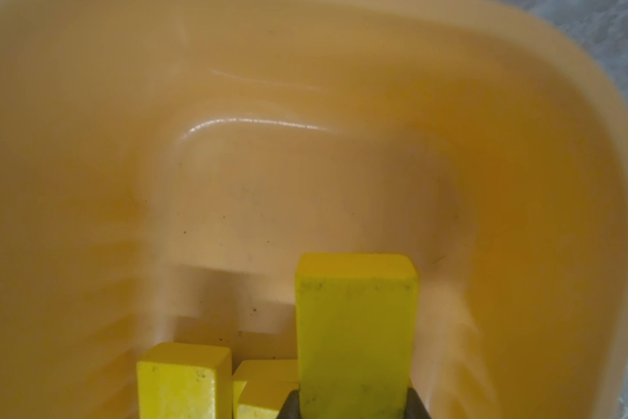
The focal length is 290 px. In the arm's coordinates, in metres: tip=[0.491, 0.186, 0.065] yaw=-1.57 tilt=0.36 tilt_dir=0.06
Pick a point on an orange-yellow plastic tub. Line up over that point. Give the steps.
Orange-yellow plastic tub: at (203, 120)
Where the gripper would land: (353, 400)
Offset right in the image ≈ -0.061 m
Offset up in the image ≈ 0.090 m
Image right, in the arm's axes = (cos(yaw), sin(yaw)) = (cos(-1.57), sin(-1.57)) = (0.001, -1.000)
Image up, in the arm's axes = (-sin(yaw), cos(yaw)) = (1.000, 0.001)
Move = offset right × image right + offset up × image up = -0.061 × (0.001, -1.000) + 0.090 × (1.000, 0.001) = (0.090, 0.061) m
New position = tip + move = (0.491, 0.186) + (0.090, 0.061) = (0.581, 0.247) m
Length of the move = √(0.090² + 0.061²) = 0.109 m
Lined up already (within 0.02 m)? 0.109 ≥ 0.02, so no
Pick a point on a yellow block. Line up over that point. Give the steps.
Yellow block: at (335, 385)
Where the gripper would land: (353, 400)
Offset right in the image ≈ -0.004 m
Offset up in the image ≈ 0.015 m
Image right, in the arm's axes = (cos(yaw), sin(yaw)) = (cos(-1.57), sin(-1.57)) = (0.001, -1.000)
Image up, in the arm's axes = (-sin(yaw), cos(yaw)) = (1.000, 0.001)
Move = offset right × image right + offset up × image up = -0.004 × (0.001, -1.000) + 0.015 × (1.000, 0.001) = (0.015, 0.004) m
New position = tip + move = (0.491, 0.186) + (0.015, 0.004) = (0.506, 0.190) m
Length of the move = √(0.015² + 0.004²) = 0.016 m
Lined up already (within 0.02 m)? 0.016 < 0.02, so yes
